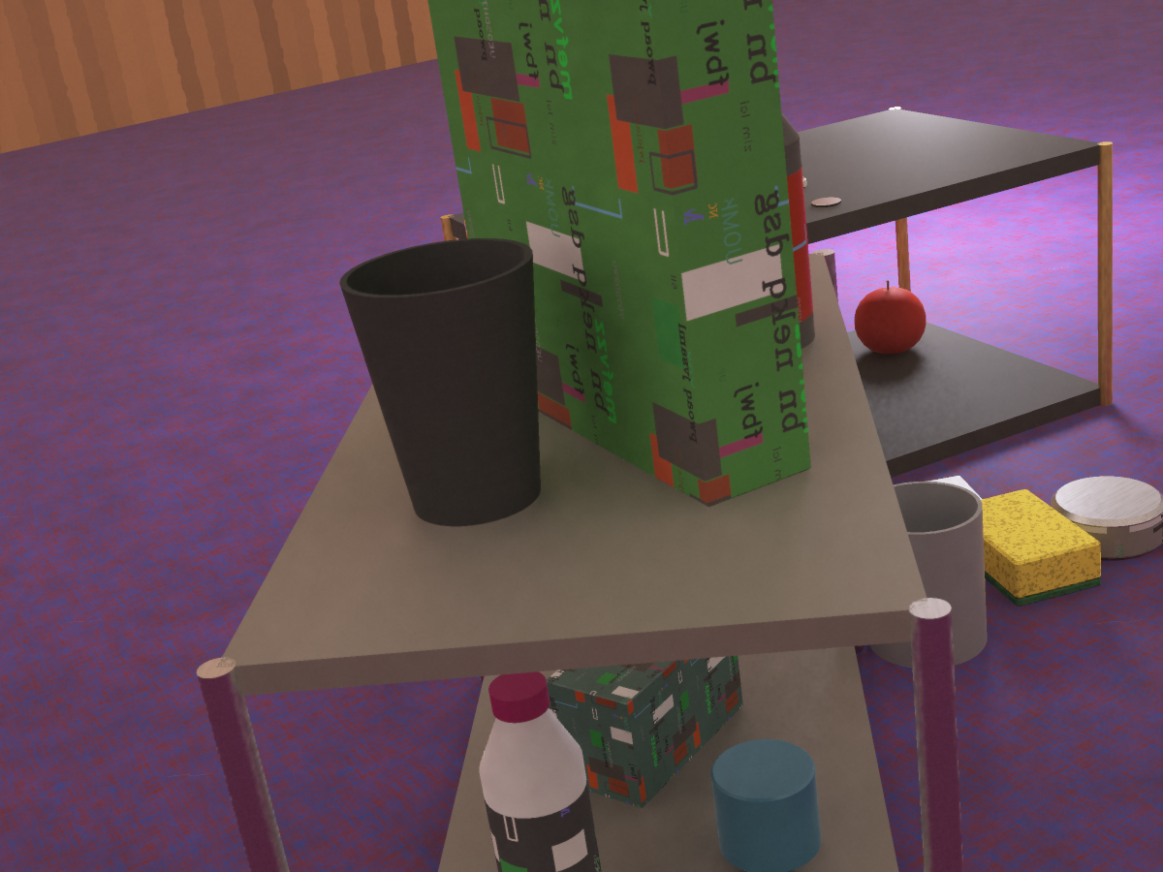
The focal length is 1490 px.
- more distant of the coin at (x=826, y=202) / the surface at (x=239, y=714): The coin at (x=826, y=202).
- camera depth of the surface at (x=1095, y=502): 45.2 inches.
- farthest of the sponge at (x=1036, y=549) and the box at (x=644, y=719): The sponge.
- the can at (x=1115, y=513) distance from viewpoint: 44.3 inches.
